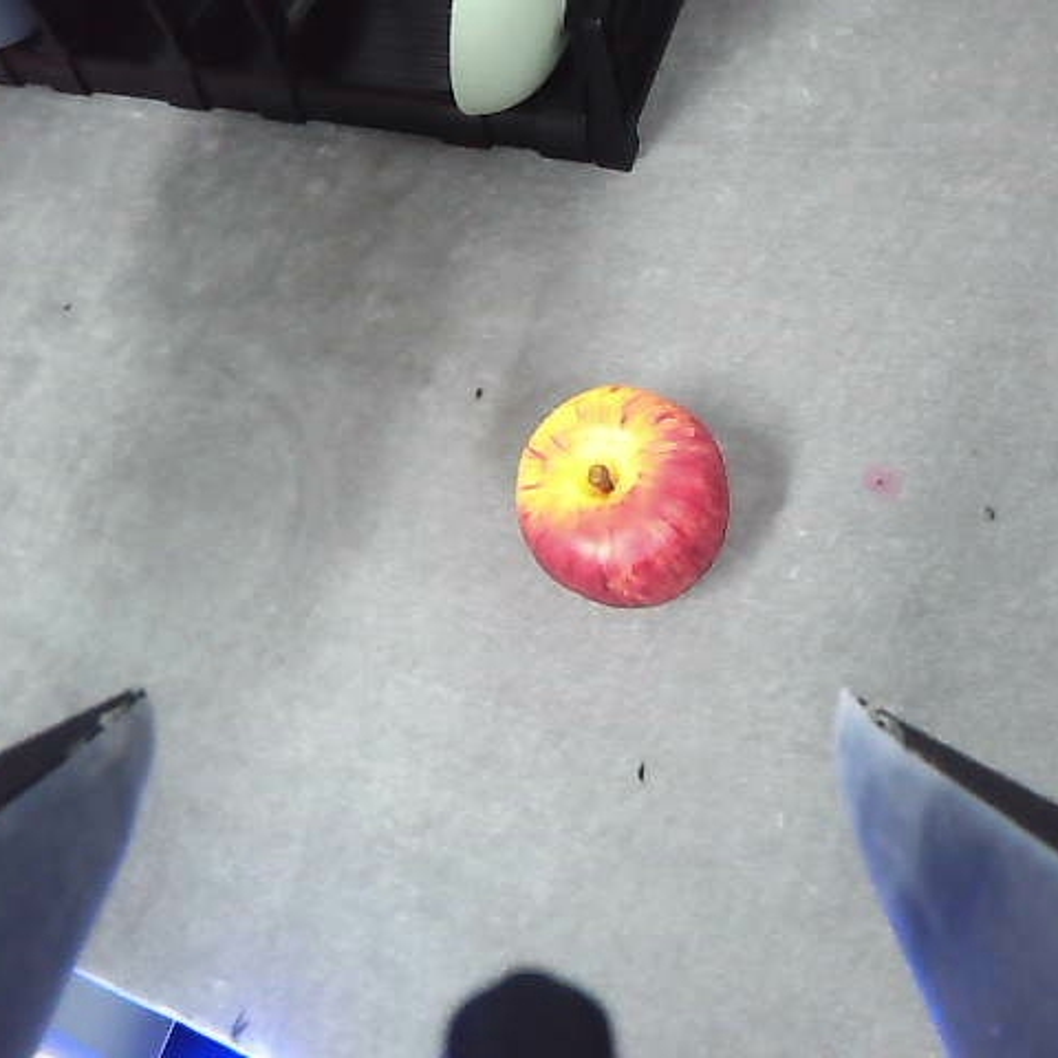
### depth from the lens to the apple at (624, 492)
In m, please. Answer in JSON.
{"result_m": 0.313}

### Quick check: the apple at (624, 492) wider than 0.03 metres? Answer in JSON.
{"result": true}

